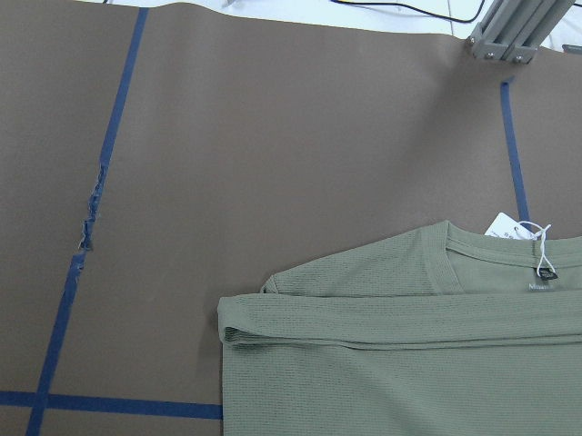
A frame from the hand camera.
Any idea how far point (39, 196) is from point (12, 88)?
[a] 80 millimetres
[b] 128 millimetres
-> [b]
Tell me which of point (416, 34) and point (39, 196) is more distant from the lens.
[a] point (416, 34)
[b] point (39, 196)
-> [a]
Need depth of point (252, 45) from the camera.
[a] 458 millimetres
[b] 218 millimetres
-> [a]
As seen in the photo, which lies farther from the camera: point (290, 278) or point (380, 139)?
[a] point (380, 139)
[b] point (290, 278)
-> [a]
